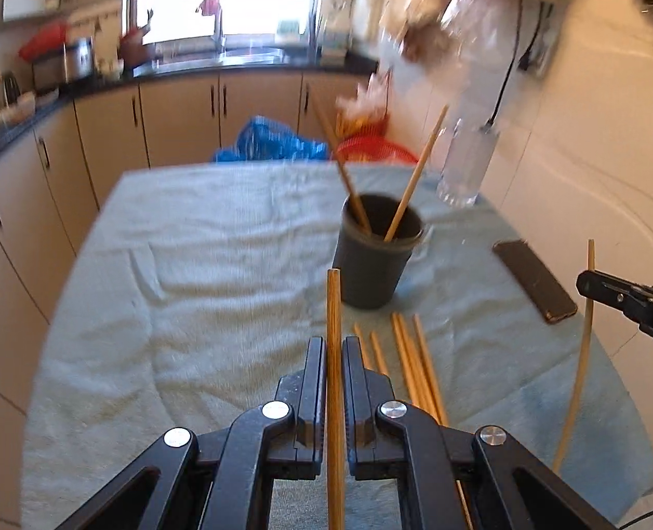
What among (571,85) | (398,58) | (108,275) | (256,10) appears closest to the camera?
(108,275)

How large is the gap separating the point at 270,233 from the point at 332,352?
32.3cm

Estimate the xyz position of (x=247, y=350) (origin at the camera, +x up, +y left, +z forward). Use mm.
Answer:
(-80, 74, 287)

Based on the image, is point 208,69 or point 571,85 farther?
point 208,69

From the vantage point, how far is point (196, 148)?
1.330 metres

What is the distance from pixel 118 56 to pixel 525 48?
1798 mm

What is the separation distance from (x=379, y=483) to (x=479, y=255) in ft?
1.153

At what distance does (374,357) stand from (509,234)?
0.369 metres

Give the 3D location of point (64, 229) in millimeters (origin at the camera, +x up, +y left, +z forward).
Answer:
(150, 1133, 1028)

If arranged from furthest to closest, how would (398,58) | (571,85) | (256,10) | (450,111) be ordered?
(256,10) → (398,58) → (450,111) → (571,85)

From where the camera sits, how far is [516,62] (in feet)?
1.724

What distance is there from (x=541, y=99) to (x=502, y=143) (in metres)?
0.164

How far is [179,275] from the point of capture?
1.126 ft

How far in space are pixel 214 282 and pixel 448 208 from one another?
40.2 centimetres

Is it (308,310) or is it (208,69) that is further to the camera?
(208,69)

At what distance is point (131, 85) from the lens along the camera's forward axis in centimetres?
103.5

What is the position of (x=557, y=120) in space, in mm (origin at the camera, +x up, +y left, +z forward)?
(298, -469, 478)

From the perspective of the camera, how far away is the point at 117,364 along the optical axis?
0.248 meters

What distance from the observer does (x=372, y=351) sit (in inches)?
12.00

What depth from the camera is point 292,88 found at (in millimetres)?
1256

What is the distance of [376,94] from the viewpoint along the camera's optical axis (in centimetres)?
111.2

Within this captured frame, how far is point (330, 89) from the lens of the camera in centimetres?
129.4

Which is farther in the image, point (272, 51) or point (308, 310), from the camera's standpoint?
point (272, 51)
